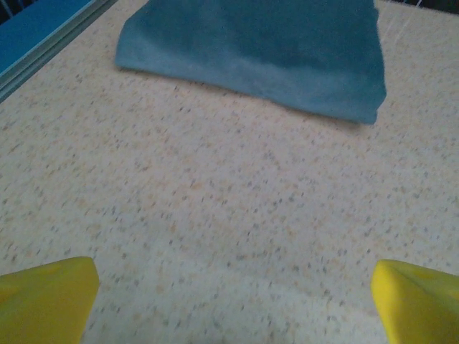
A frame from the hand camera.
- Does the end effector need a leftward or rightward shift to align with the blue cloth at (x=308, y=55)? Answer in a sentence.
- To grasp the blue cloth at (x=308, y=55), the jaws have to slide right.
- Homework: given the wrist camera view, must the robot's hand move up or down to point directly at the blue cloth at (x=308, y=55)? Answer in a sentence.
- For pointing at the blue cloth at (x=308, y=55), the required shift in the wrist image is up.
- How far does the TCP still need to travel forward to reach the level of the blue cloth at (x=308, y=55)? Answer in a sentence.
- Measured along the approach axis, the fingertips are short of the blue cloth at (x=308, y=55) by 18.2 centimetres.
